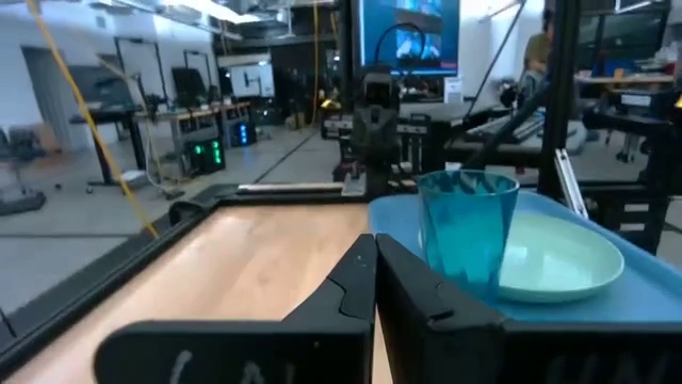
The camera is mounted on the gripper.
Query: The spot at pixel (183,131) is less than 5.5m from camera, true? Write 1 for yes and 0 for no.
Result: 1
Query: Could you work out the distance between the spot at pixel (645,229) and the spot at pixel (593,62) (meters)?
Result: 5.48
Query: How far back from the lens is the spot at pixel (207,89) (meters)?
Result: 5.19
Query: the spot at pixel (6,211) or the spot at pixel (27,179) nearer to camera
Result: spot at pixel (6,211)
